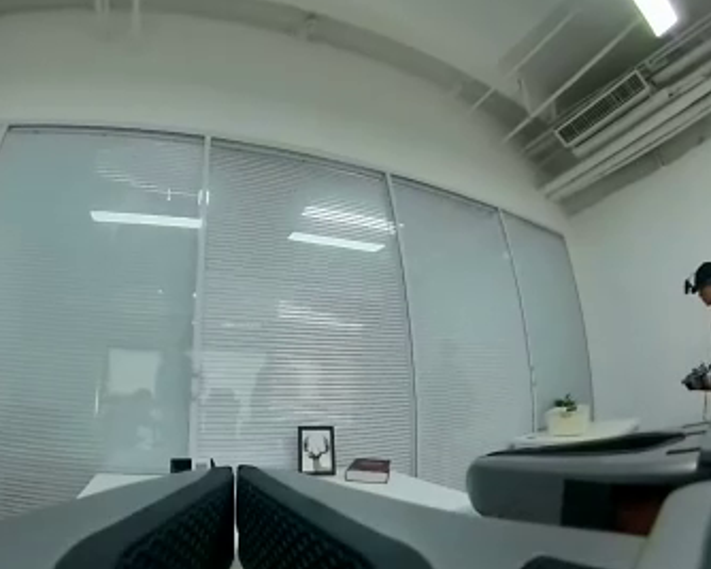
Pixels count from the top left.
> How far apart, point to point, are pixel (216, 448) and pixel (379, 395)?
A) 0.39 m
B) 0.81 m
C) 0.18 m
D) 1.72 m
B) 0.81 m
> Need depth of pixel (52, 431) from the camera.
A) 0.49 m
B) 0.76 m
B) 0.76 m
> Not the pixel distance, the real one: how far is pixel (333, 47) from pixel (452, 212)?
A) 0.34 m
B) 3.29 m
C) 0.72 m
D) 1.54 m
D) 1.54 m
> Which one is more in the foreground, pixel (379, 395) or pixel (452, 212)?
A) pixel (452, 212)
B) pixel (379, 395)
B) pixel (379, 395)
